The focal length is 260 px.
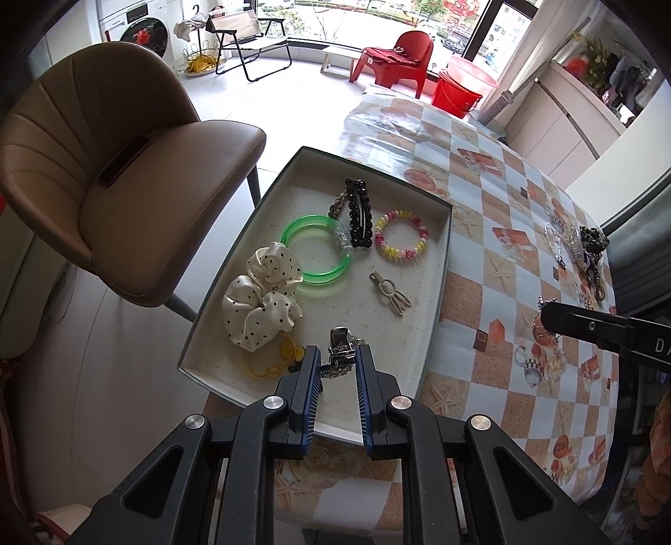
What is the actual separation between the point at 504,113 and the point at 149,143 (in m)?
2.059

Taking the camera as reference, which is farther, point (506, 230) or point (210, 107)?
point (210, 107)

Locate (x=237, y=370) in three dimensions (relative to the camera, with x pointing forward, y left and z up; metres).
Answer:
(0.224, 0.096, -0.079)

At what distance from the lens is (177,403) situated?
668 mm

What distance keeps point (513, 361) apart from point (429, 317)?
0.498 ft

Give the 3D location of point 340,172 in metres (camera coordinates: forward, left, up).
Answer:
(0.310, -0.002, 0.147)

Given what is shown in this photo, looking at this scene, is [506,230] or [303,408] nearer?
[303,408]

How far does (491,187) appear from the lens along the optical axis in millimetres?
386

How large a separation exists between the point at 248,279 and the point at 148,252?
0.990 ft

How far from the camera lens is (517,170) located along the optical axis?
0.422 metres

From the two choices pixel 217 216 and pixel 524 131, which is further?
pixel 524 131

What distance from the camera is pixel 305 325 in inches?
9.77

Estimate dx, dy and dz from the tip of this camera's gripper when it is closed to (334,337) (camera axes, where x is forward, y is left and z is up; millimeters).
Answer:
(4, 2, 8)

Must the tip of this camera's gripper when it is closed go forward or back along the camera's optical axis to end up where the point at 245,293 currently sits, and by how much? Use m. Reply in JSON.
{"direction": "forward", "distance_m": 0.088}

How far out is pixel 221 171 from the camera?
1.495 ft

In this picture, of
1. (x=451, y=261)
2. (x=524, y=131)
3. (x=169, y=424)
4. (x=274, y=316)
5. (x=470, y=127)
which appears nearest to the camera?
(x=274, y=316)

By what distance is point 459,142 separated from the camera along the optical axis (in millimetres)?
411

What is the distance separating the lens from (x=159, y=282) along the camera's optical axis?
0.369 m

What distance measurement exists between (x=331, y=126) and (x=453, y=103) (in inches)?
34.14

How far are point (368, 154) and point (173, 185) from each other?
0.388 m

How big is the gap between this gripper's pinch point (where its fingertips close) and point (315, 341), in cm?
11.8

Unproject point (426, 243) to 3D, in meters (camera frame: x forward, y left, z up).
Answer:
(0.302, -0.107, 0.053)

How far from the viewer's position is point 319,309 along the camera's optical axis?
0.256 metres

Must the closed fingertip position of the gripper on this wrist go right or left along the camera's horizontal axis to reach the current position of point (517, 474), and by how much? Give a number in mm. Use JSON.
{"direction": "right", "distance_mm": 50}

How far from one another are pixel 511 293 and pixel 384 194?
0.748 ft

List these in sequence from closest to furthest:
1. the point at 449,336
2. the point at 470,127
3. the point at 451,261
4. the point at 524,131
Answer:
1. the point at 449,336
2. the point at 451,261
3. the point at 470,127
4. the point at 524,131

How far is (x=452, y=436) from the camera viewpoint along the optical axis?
67mm
